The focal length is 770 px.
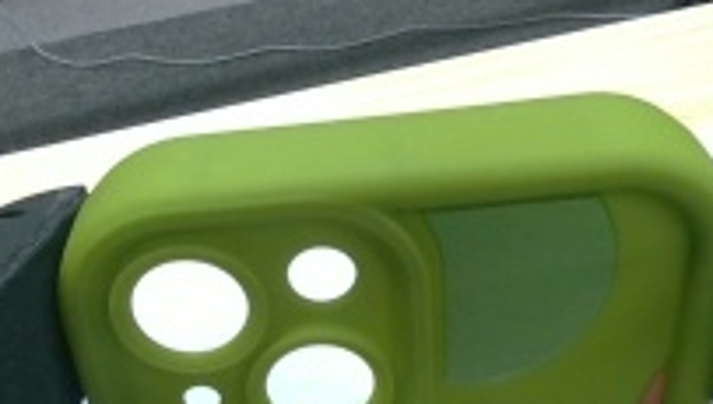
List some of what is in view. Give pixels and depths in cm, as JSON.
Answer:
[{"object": "green phone case", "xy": [412, 335], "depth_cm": 7.9}]

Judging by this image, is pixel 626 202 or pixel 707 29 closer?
pixel 626 202

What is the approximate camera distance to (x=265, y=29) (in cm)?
151.2

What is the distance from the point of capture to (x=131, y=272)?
0.241 feet

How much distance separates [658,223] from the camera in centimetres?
7.7

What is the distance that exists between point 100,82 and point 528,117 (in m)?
1.449

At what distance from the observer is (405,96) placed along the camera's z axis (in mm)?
348

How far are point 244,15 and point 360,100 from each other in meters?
1.268

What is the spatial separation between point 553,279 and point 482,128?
0.017 m

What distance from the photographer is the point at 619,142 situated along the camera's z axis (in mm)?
74

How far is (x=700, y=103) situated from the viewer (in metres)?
0.338

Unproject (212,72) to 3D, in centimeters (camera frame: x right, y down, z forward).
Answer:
(-27.4, -24.7, 142.8)

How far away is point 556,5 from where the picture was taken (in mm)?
1521

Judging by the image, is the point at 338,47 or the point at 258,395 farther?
the point at 338,47

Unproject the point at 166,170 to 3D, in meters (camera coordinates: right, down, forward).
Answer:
(-0.019, -0.003, 0.074)

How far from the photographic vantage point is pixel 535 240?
76 millimetres

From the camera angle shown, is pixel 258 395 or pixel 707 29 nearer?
pixel 258 395

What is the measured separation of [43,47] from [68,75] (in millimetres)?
115
